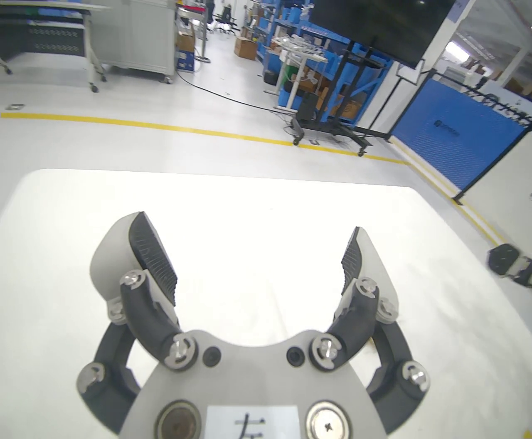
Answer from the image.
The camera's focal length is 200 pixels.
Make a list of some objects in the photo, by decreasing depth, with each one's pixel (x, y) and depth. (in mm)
- black office chair: [226, 18]; 5106 mm
- cardboard box: [245, 48]; 4685 mm
- blue plastic bin: [294, 16]; 3281 mm
- blue box: [185, 60]; 2986 mm
- blue plastic bin: [284, 96]; 2947 mm
- cardboard box: [185, 42]; 2861 mm
- white desk: [300, 57]; 2782 mm
- cardboard box: [350, 111]; 2765 mm
- black tv stand: [333, 126]; 2534 mm
- blue mesh partition: [460, 136]; 2218 mm
- grey metal cabinet: [139, 34]; 2158 mm
- white desk: [94, 64]; 1965 mm
- black tv: [403, 30]; 1705 mm
- white desk: [255, 261]; 309 mm

